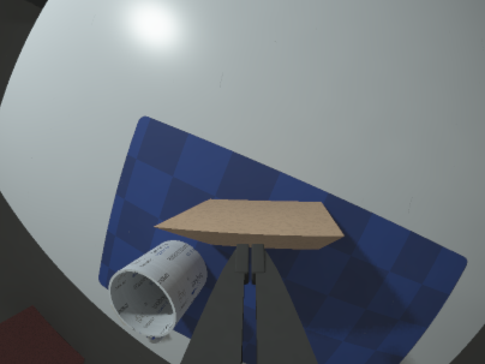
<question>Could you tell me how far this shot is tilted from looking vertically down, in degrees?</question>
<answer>~12°.</answer>
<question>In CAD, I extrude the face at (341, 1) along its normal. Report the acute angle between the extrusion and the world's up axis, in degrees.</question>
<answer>~0°.</answer>
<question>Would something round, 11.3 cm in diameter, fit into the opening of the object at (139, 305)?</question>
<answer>No.</answer>
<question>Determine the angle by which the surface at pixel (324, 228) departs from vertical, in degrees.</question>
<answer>~0°.</answer>
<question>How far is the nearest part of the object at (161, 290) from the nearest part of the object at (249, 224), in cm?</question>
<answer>~1.9 cm.</answer>
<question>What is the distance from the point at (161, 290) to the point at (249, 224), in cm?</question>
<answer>~18.3 cm.</answer>
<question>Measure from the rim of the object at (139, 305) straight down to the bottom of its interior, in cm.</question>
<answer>~8.2 cm.</answer>
